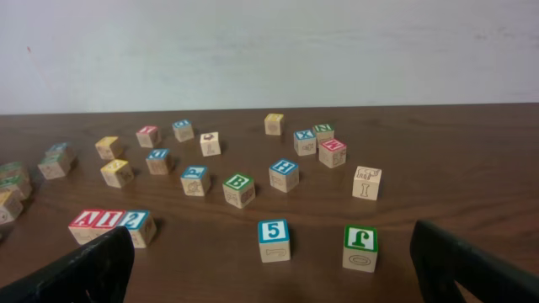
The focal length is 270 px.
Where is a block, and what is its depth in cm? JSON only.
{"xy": [360, 251], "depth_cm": 25.1}
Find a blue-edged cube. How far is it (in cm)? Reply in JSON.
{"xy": [285, 168], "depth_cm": 37.0}
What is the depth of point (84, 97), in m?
0.69
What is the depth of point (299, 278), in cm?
26.4
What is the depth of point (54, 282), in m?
0.06
